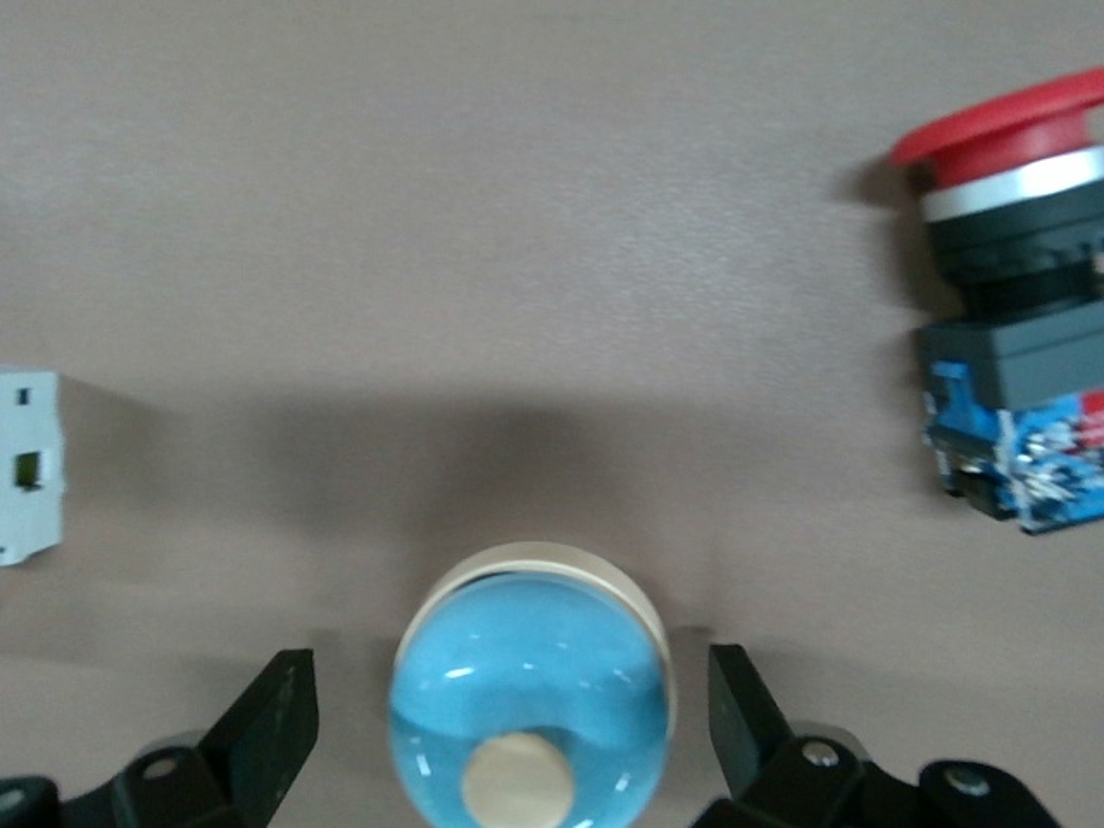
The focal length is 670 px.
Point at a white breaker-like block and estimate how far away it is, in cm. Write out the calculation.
Location: (31, 444)
Endpoints: (32, 370), (32, 554)
Size in pixels = 554 - 370 = 184 px
Physical size ≈ 4.3 cm
Distance = focal length * physical size / size in pixels = 670 * 4.3 / 184 = 15.7 cm
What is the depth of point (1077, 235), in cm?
11.3
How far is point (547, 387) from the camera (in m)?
0.150
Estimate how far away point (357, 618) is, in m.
0.158
